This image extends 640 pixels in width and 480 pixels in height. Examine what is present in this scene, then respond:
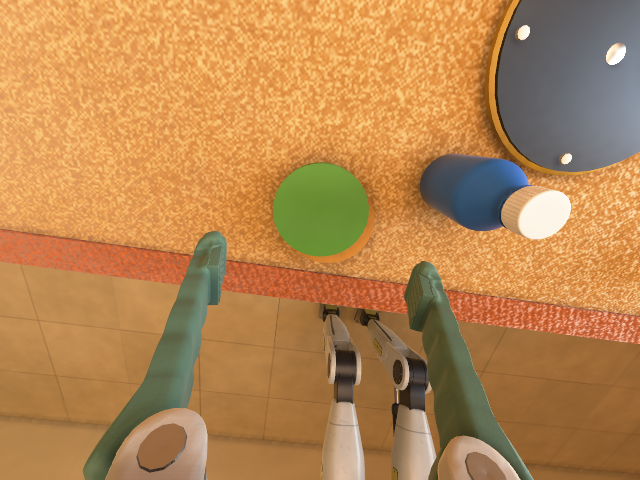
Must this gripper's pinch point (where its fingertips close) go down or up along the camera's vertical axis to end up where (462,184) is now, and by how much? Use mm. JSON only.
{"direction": "up", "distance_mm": 62}

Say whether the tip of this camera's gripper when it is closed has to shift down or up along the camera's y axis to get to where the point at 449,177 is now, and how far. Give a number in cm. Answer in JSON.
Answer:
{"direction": "up", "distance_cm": 7.2}

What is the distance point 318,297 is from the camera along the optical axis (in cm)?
32.5

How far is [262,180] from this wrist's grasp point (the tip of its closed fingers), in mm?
143

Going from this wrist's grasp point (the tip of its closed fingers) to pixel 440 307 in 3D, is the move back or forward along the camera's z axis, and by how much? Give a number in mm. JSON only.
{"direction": "back", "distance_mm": 43}

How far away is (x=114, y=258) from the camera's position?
0.992ft

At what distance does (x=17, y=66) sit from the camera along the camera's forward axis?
0.234m

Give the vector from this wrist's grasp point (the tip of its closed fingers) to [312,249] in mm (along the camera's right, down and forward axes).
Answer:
(-8, -8, 97)

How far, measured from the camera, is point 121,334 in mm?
1325

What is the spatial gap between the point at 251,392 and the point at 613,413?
226.1 centimetres

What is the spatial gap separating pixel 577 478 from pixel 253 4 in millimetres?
3021

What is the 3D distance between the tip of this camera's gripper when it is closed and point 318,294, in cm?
15.6

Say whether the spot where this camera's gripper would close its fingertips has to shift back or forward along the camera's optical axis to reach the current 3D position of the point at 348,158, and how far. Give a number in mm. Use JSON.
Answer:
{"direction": "forward", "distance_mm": 91}

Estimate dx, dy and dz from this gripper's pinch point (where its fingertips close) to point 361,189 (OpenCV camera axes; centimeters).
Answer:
(4.1, -6.8, 7.3)

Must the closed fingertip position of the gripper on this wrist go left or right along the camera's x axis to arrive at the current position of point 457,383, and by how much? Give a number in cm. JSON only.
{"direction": "right", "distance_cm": 4.9}

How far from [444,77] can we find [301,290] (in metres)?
0.273

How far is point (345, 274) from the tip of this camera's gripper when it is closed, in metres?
0.148

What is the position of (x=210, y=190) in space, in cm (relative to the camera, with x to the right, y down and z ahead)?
(-12.1, -5.4, 27.8)

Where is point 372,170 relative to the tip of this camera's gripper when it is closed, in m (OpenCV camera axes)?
(0.057, -0.093, 0.095)

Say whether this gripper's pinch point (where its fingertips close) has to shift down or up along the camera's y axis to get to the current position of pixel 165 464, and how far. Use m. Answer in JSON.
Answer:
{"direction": "down", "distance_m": 0.028}
